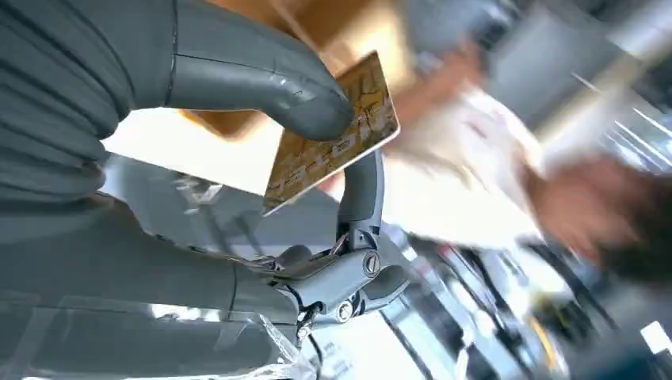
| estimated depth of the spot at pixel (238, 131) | 278 millimetres |
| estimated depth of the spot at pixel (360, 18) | 270 millimetres |
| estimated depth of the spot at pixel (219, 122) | 273 millimetres |
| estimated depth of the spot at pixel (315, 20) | 286 millimetres |
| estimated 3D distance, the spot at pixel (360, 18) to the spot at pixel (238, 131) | 132 millimetres |
